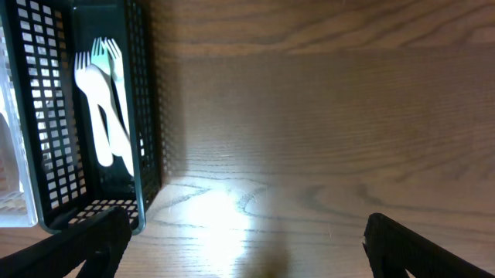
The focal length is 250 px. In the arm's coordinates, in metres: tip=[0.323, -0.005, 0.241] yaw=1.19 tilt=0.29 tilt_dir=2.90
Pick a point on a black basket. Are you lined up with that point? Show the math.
Black basket: at (52, 28)
Where the gripper would land: (253, 136)
Gap right in the image ≈ -0.243 m
Gap up in the image ≈ 0.134 m
Image right, in the arm's axes = (cos(yaw), sin(yaw)) = (cos(1.19), sin(1.19)) = (0.372, 0.928)
Image up, in the arm's axes = (-sin(yaw), cos(yaw)) = (-0.928, 0.372)
Move = gap right × image right + gap up × image up = -0.243 × (0.372, 0.928) + 0.134 × (-0.928, 0.372) = (-0.215, -0.176) m
Goal = tip + move = (0.323, -0.005) + (-0.215, -0.176) = (0.108, -0.181) m
Length of the move = √((-0.215)² + (-0.176)²) = 0.278 m
Lined up (within 0.02 m)? 0.278 ≥ 0.02, so no
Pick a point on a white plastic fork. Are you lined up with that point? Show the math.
White plastic fork: at (109, 42)
Where the gripper would land: (253, 136)
Gap right in the image ≈ -0.186 m
Gap up in the image ≈ 0.122 m
Image right, in the arm's axes = (cos(yaw), sin(yaw)) = (cos(1.19), sin(1.19)) = (0.372, 0.928)
Image up, in the arm's axes = (-sin(yaw), cos(yaw)) = (-0.928, 0.372)
Move = gap right × image right + gap up × image up = -0.186 × (0.372, 0.928) + 0.122 × (-0.928, 0.372) = (-0.182, -0.127) m
Goal = tip + move = (0.323, -0.005) + (-0.182, -0.127) = (0.141, -0.132) m
Length of the move = √((-0.182)² + (-0.127)²) = 0.222 m
Lined up (within 0.02 m)? 0.222 ≥ 0.02, so no
